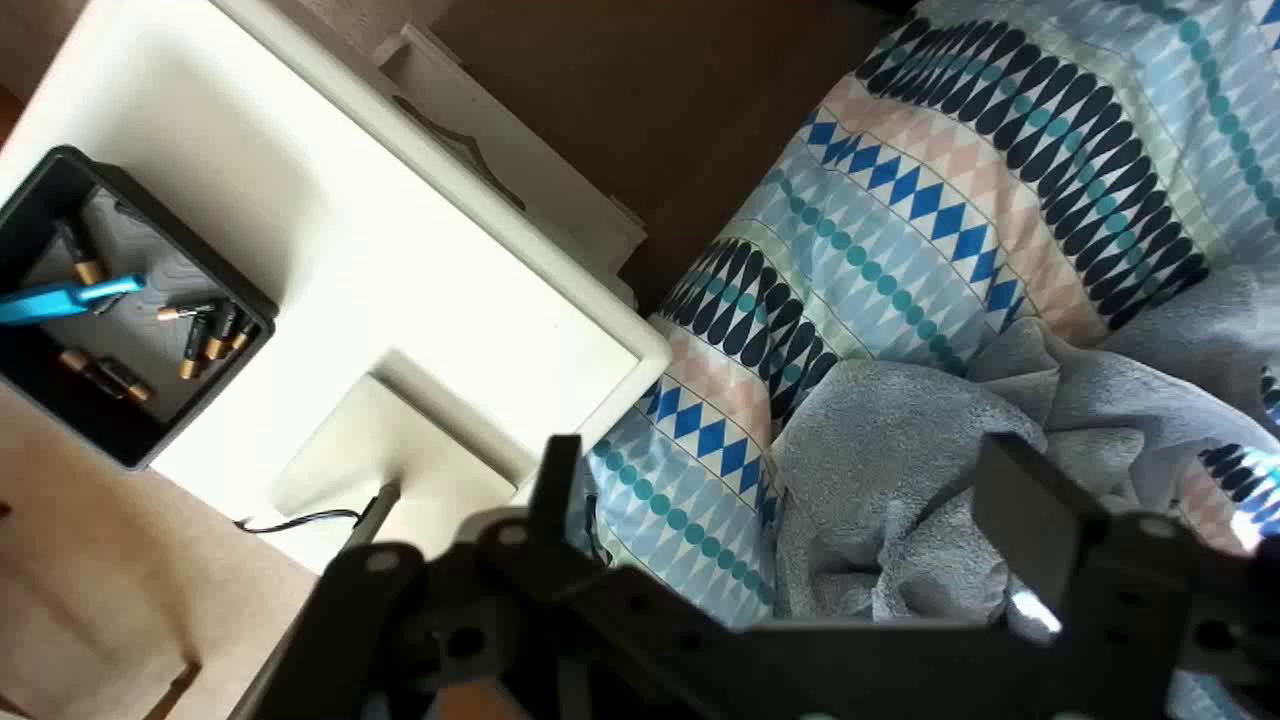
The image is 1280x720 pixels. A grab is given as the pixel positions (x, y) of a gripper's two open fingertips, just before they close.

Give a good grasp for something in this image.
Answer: [[361, 495], [401, 515]]

